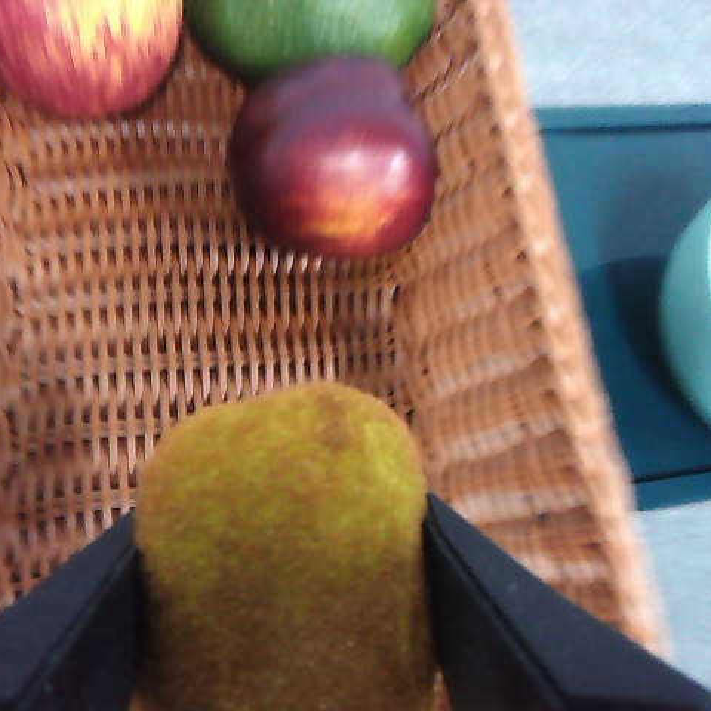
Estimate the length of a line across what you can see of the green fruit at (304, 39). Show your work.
True size ≈ 7.8 cm
Endpoints: (197, 39), (425, 39)
Size in pixels = 425 - 197 = 228 px
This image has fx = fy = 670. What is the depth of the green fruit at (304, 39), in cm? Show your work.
Depth = focal length * true size / size in pixels = 670 * 7.8 / 228 = 22.9 cm
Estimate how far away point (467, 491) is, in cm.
20.8
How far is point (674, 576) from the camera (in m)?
0.237
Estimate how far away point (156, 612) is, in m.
0.096
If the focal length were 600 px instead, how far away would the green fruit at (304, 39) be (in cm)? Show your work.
Depth = focal length * true size / size in pixels = 600 * 7.8 / 228 = 20.5 cm
